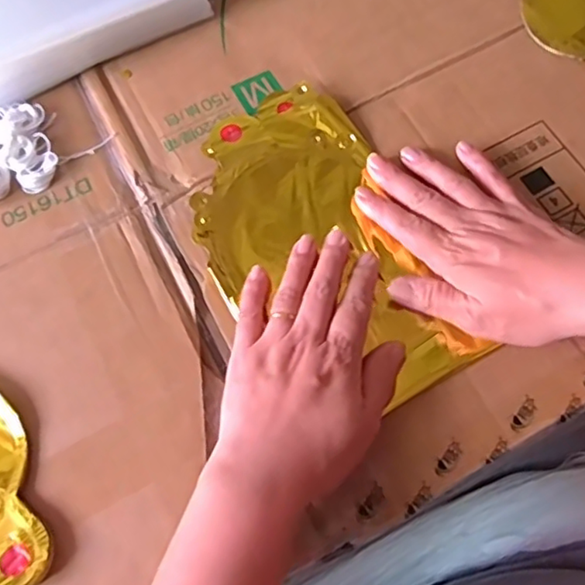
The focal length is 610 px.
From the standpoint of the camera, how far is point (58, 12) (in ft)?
1.502

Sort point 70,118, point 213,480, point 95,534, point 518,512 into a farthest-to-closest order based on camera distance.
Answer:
point 518,512
point 70,118
point 95,534
point 213,480

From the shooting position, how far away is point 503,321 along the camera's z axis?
13.75 inches

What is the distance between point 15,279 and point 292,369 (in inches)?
8.00

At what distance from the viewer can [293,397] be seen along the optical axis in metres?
0.334

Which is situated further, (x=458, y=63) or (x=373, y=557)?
(x=373, y=557)

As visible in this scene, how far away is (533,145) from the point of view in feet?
1.392

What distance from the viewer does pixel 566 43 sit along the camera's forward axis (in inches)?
17.69

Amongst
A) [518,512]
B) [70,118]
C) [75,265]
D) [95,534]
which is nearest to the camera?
[95,534]

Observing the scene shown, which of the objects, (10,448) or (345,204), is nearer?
(10,448)

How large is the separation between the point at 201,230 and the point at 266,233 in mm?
44

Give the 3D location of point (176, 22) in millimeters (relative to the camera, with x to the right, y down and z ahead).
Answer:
(-92, -214, 470)

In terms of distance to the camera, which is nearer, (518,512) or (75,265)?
(75,265)

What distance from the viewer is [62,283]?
407 mm

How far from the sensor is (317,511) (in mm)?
353

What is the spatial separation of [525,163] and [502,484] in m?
0.284

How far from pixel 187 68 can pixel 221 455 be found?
0.298 metres

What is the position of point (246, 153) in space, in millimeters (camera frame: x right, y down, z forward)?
(-33, -98, 425)

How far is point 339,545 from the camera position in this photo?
34.9 centimetres

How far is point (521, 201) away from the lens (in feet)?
1.265

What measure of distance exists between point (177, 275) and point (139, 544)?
15.9 cm

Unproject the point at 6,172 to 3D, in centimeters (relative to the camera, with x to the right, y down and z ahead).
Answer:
(-20.4, -8.6, 43.3)

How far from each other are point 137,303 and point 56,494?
119mm
